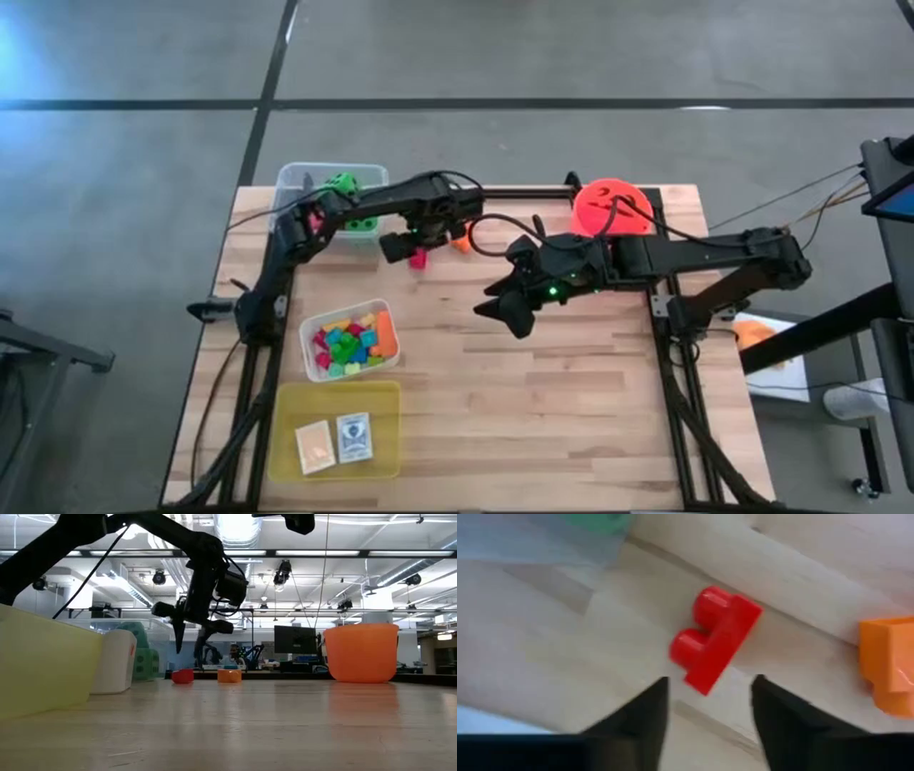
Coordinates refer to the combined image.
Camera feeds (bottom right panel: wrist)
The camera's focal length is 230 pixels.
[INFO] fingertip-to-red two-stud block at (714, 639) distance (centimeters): 2.9
